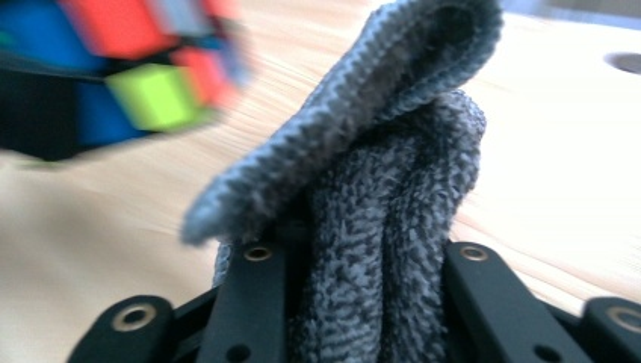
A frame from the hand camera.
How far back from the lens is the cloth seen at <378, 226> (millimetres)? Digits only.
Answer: 76
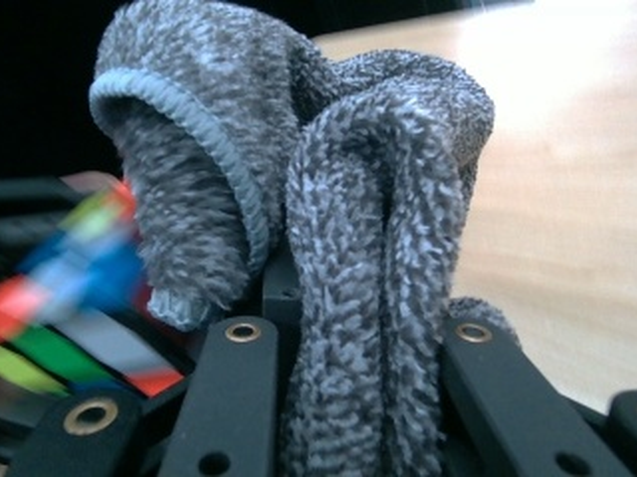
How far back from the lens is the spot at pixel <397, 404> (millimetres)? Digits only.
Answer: 72
